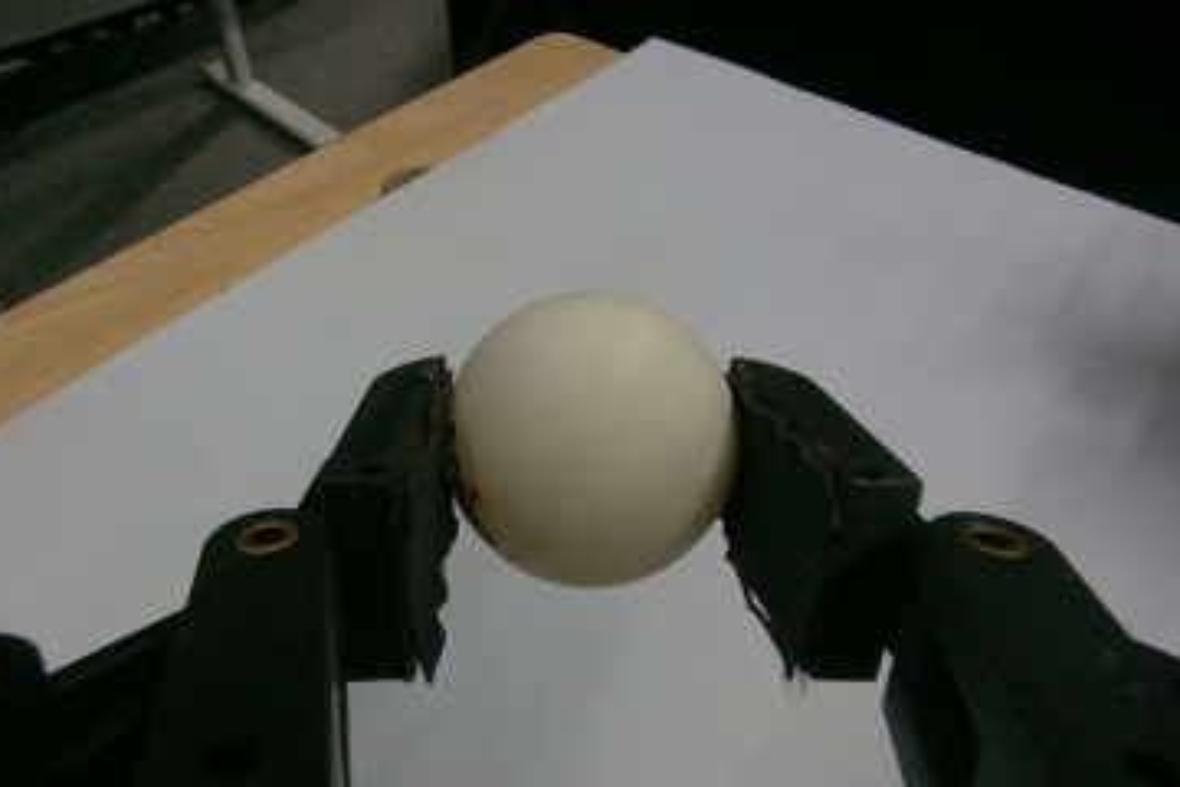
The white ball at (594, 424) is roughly 3.8 cm across.
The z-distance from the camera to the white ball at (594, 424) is 8.9 cm.
